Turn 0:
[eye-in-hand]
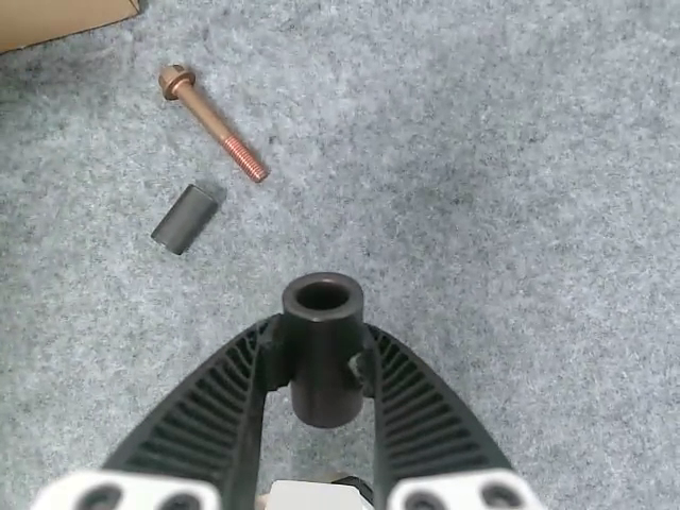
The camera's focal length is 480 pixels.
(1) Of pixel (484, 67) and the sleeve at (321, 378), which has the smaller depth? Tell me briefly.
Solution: The nearer one is the sleeve at (321, 378).
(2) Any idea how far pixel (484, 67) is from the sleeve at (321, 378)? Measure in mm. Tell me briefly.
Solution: 225 millimeters or so.
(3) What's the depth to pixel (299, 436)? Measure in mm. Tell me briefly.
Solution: 248 millimeters or so.
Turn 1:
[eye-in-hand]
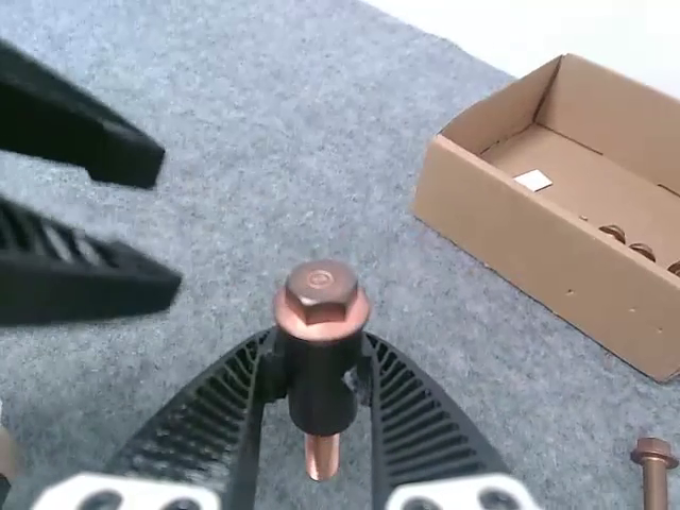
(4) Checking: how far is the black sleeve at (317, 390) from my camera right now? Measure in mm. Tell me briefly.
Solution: Around 106 millimeters.
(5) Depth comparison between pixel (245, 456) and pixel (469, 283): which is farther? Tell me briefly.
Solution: Pixel (469, 283) lies farther out.
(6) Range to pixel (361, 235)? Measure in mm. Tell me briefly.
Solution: 329 millimeters or so.
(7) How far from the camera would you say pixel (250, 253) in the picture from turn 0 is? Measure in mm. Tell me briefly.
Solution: It's roughly 258 millimeters from the lens.
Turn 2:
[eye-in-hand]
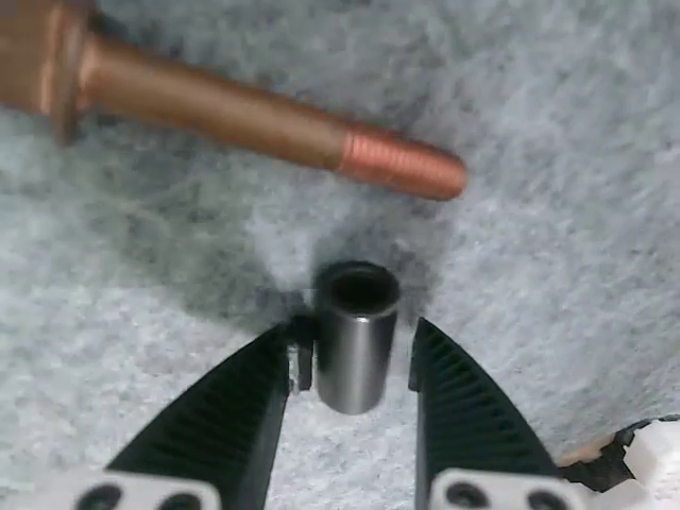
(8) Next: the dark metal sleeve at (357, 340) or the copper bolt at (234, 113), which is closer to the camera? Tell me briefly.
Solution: The copper bolt is the nearer one.
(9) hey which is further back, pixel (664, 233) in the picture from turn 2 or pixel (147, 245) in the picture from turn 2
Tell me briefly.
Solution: I think pixel (664, 233) in the picture from turn 2.
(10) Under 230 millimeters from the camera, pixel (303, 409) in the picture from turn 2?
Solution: yes
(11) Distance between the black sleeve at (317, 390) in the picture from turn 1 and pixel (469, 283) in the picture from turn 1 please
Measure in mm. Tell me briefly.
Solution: Straight line: 222 millimeters.
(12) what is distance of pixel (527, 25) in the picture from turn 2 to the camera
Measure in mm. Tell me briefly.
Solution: Approximately 88 millimeters.
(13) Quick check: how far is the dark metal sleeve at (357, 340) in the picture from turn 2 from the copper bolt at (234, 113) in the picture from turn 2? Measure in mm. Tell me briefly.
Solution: Roughly 50 millimeters in a straight line.
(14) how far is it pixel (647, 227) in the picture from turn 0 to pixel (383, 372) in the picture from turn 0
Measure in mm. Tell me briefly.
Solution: It comes to 230 millimeters.
